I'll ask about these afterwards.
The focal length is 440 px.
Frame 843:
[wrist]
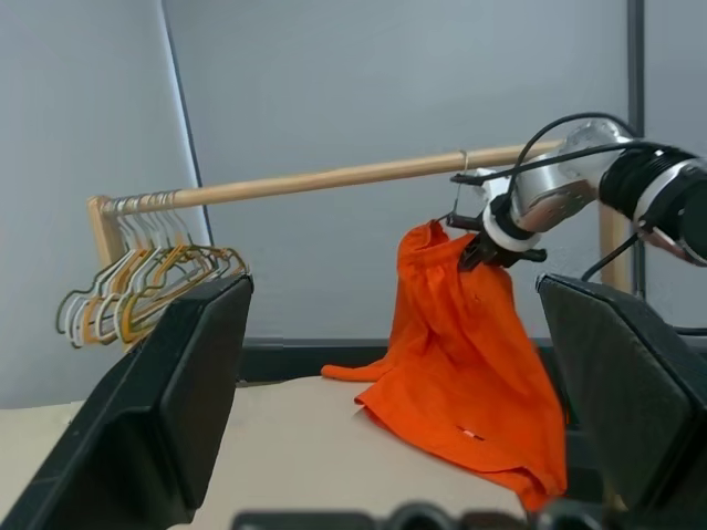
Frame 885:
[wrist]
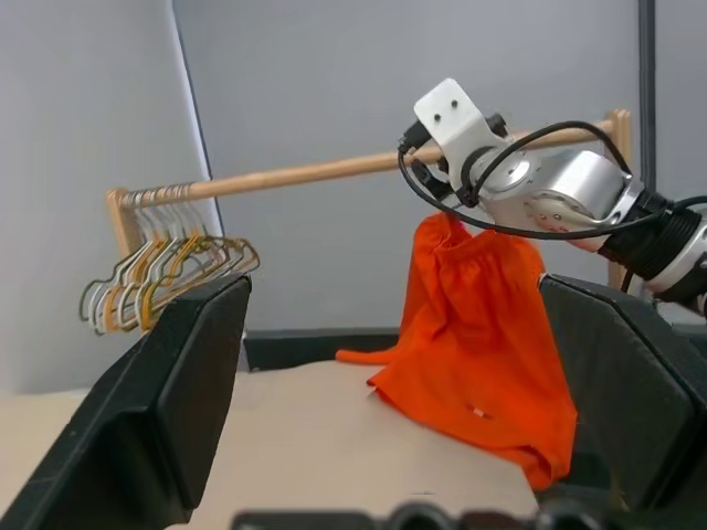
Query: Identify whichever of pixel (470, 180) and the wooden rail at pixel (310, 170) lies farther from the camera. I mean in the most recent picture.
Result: The wooden rail at pixel (310, 170).
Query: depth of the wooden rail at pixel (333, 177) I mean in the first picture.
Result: Around 64.1 cm.
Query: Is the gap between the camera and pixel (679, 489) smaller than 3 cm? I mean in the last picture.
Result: No.
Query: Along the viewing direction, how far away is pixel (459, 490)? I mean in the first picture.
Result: Around 40.8 cm.
